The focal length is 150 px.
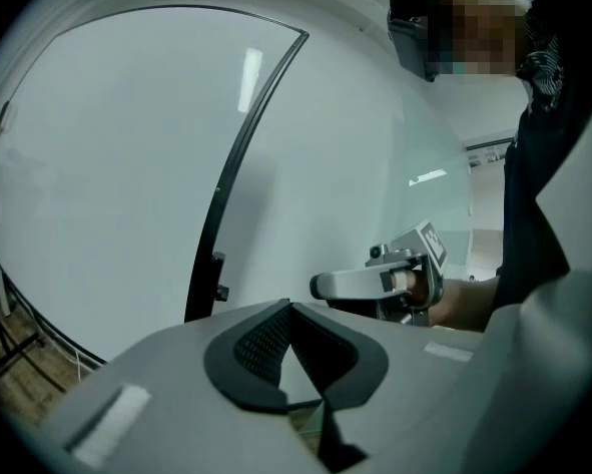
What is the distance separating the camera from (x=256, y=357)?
6.8 cm

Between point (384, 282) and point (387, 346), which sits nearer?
point (387, 346)

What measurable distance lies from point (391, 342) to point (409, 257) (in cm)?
12.9

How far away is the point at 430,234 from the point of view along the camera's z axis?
15.4 centimetres

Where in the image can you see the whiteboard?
(111, 173)

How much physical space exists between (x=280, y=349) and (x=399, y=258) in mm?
156

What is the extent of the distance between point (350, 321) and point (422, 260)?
125 mm

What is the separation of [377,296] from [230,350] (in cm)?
12.3

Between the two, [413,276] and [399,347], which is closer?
[399,347]

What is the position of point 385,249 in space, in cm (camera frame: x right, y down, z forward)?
(12.4, 1.7, 19.4)

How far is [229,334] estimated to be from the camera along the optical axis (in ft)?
0.200

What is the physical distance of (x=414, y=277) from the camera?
5.47 inches

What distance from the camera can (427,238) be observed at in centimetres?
14.8

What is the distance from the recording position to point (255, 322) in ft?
0.244

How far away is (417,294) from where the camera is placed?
0.137 meters

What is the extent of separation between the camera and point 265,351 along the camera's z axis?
75 mm

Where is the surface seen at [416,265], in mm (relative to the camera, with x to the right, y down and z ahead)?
(133, 32, 142)
